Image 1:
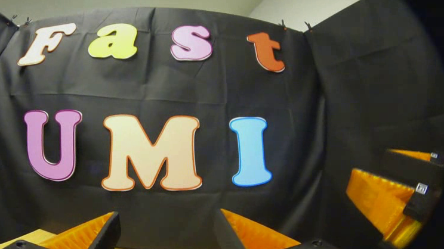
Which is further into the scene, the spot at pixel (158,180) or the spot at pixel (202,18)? The more distant is the spot at pixel (202,18).
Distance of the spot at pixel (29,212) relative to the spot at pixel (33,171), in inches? Close to 9.4 inches.
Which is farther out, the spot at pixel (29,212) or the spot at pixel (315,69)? It's the spot at pixel (315,69).
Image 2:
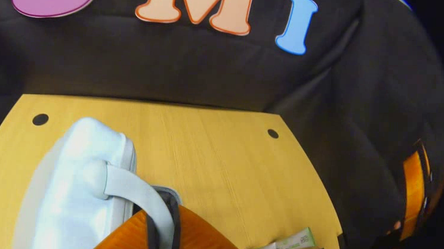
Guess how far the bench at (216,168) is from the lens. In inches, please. The camera is 20.1 inches from the bench at (216,168).
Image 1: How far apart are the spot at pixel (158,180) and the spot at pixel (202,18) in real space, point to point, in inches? roughly 33.6 inches
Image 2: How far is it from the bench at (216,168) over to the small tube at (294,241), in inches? 12.1 inches
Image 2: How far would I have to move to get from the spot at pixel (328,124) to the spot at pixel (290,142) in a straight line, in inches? They're about 10.3 inches apart.
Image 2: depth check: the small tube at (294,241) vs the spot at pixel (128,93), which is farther The spot at pixel (128,93) is more distant.
